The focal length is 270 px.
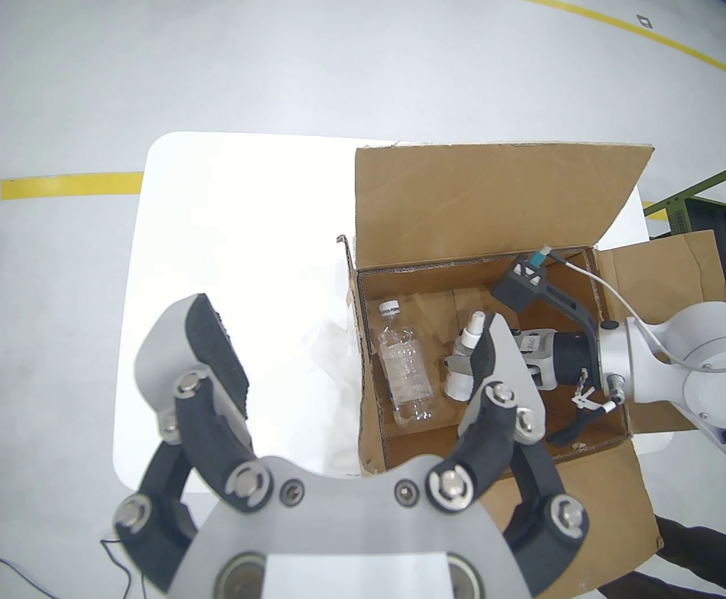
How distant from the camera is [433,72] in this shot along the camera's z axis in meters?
1.32

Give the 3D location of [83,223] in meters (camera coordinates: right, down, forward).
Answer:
(-1.089, -0.318, 1.024)

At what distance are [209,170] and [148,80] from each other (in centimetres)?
125.0

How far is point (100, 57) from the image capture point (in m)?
1.15

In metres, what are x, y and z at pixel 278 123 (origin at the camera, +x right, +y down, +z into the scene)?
(-0.331, -0.792, 1.175)

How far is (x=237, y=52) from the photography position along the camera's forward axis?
1.22 m

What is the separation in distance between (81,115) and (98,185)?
1.245ft

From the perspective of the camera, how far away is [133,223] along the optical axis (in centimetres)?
104.4

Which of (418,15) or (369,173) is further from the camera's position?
(418,15)

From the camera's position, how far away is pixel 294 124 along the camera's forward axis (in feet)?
3.88

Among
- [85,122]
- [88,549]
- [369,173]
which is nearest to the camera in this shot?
[369,173]

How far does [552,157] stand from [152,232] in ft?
1.80

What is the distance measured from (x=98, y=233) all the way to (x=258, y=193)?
1022 millimetres

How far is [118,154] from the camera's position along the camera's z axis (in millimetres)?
1080

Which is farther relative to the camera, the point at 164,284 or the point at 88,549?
the point at 88,549

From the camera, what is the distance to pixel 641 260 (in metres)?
0.30

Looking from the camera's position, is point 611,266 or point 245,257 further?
point 245,257

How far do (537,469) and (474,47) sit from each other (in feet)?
6.68

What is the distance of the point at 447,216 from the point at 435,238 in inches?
1.03

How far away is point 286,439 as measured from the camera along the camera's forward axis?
1.337 ft

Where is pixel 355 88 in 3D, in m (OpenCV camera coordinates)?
(0.015, -1.012, 1.249)

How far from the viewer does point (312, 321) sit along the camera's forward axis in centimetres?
44.1

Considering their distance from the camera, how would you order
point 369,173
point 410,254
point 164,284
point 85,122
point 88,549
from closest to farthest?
point 369,173 < point 410,254 < point 164,284 < point 88,549 < point 85,122
